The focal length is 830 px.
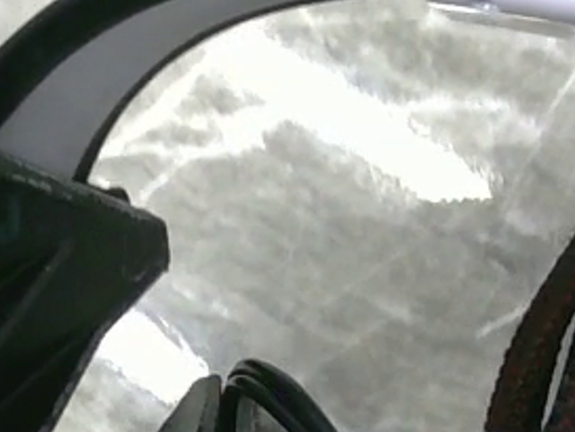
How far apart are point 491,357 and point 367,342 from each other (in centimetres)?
3.8

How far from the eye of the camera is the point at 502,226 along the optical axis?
10.07 inches

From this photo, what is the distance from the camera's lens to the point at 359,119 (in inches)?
10.67

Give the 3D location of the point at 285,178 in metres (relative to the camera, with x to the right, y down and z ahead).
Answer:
(-0.001, -0.012, 0.275)

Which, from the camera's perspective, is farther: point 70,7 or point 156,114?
point 156,114

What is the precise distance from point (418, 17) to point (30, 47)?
0.171 m

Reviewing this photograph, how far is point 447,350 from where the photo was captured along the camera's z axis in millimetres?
255

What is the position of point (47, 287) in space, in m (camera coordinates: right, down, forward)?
(-0.041, 0.012, 0.141)

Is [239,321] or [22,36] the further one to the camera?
[239,321]

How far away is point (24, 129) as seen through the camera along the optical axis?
0.133m

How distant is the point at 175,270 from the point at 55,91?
0.155 metres

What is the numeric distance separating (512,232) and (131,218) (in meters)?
0.136

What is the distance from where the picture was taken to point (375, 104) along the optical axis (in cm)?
27.0

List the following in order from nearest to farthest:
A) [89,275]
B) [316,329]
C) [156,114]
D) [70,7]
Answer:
[70,7] → [89,275] → [316,329] → [156,114]

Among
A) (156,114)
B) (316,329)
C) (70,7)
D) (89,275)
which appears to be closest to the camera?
(70,7)

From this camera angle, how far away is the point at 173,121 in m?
0.287

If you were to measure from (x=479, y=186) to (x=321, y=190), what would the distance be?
1.95 inches

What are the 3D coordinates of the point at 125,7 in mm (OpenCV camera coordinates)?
(-23, -29, 119)

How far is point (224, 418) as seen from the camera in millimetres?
120

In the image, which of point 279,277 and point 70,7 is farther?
point 279,277

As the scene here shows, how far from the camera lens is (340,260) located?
0.875ft

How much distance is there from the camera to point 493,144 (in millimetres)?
260

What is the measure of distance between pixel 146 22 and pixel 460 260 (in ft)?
0.521
